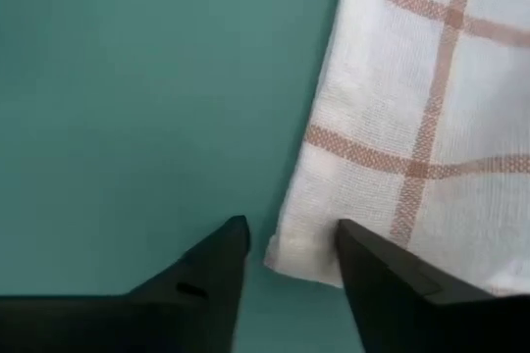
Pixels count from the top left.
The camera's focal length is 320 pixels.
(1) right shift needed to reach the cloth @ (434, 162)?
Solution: yes
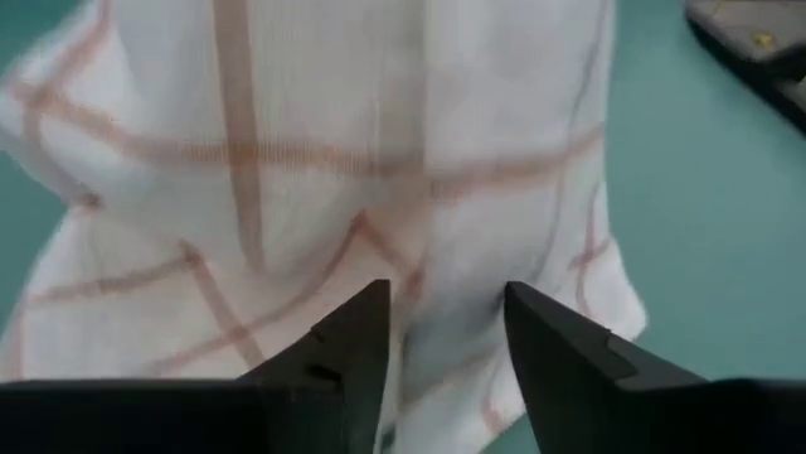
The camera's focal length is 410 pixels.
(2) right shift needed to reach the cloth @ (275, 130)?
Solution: no
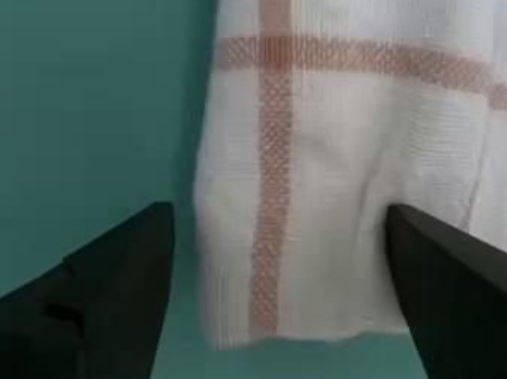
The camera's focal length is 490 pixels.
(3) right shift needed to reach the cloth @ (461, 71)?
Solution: yes
